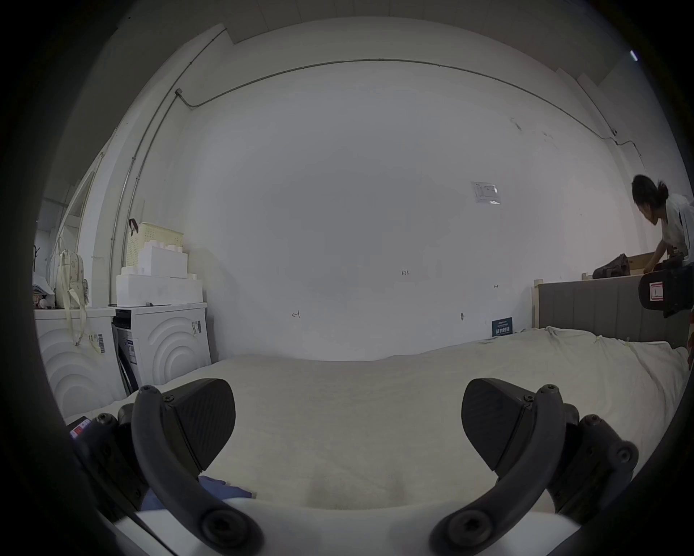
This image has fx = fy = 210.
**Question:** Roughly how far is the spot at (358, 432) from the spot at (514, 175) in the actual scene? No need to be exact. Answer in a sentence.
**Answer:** A straight line from the spot at (358, 432) to the spot at (514, 175) would be 189 cm long.

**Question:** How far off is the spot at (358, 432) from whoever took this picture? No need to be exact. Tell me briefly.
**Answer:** The depth of the spot at (358, 432) is 43 cm.

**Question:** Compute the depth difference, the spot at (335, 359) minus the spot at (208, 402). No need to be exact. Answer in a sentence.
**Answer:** The distance from the camera to the spot at (335, 359) exceeds that to the spot at (208, 402) by 107 cm.

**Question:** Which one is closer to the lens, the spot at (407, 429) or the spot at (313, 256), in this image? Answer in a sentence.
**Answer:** Of the spot at (407, 429) and the spot at (313, 256), nearest the camera position is the spot at (407, 429).

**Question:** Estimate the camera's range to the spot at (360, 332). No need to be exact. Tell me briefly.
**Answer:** The spot at (360, 332) is at a depth of 113 cm.

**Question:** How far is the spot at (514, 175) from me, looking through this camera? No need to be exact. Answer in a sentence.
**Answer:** The camera sees the spot at (514, 175) at a depth of 112 cm.

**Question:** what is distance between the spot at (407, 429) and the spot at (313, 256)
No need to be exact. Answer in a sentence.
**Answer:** In the real scene, the spot at (407, 429) and the spot at (313, 256) are separated by 99 cm, point to point.

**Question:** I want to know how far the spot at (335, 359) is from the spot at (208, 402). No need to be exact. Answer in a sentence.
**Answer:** The distance separating the spot at (335, 359) and the spot at (208, 402) is roughly 115 cm.

